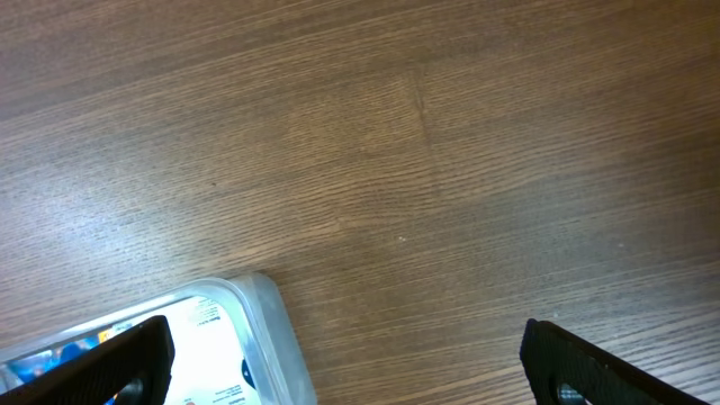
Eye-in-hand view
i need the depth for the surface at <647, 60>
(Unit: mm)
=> 262 millimeters
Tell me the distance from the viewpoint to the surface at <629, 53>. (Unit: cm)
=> 26.3 centimeters
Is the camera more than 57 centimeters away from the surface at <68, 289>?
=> no
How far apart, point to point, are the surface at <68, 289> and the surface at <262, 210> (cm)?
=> 15.4 centimeters
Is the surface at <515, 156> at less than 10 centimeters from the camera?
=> no
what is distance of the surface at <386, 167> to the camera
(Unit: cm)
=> 26.2 centimeters
